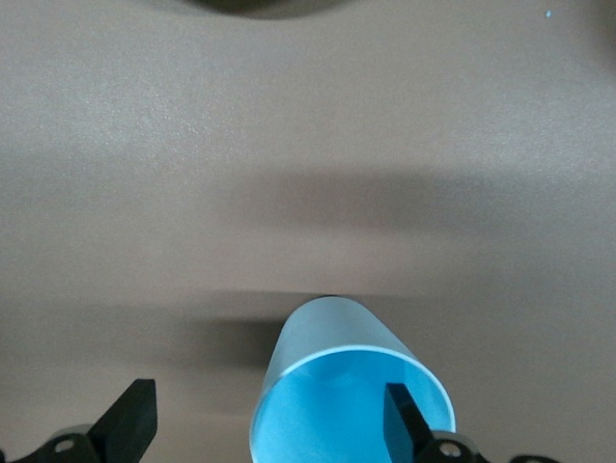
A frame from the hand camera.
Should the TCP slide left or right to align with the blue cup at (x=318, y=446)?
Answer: right
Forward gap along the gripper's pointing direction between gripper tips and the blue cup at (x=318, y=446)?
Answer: about 0.8 inches
